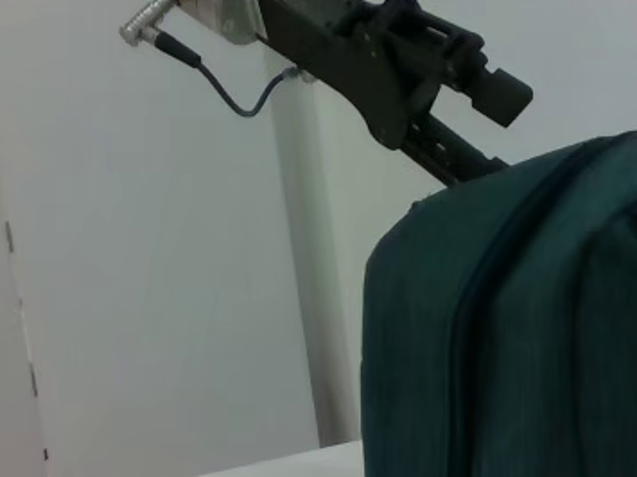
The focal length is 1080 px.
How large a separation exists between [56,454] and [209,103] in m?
0.441

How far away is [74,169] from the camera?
1.251 metres

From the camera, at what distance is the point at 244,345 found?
1.279m

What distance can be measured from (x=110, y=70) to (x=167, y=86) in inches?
2.61

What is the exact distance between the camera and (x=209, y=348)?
4.183ft

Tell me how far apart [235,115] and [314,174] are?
11.6 centimetres

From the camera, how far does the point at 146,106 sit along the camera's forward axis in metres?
1.260

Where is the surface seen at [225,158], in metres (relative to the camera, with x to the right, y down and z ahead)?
(-0.109, -0.093, 1.272)

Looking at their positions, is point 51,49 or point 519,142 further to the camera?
point 51,49

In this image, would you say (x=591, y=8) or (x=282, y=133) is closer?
(x=591, y=8)

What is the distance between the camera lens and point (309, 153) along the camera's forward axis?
49.45 inches

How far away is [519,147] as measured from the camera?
0.906m

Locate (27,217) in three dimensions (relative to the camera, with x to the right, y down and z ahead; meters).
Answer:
(-0.329, -0.023, 1.249)

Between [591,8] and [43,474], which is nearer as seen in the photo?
[591,8]

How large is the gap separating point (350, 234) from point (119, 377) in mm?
322

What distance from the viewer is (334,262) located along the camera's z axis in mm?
1237

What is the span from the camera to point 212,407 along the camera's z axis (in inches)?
50.35

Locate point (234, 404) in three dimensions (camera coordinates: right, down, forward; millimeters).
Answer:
(-100, 196, 1282)

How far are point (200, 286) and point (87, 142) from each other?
208 millimetres

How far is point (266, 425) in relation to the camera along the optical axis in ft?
4.224

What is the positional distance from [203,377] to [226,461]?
0.344ft
